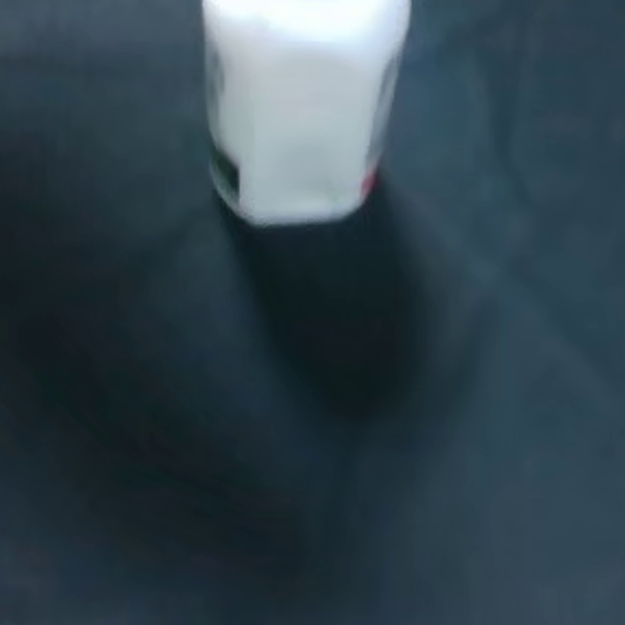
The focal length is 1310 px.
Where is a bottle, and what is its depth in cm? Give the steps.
Position in the image: (303, 1)
Opposite edges: (203, 18), (408, 18)
Apparent span = 408 - 203 = 205 px
Physical span ≈ 5.6 cm
Depth = focal length * physical span / apparent span = 1310 * 5.6 / 205 = 35.8 cm
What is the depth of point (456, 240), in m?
0.458
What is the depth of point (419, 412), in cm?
43.3
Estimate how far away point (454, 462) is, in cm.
42.8
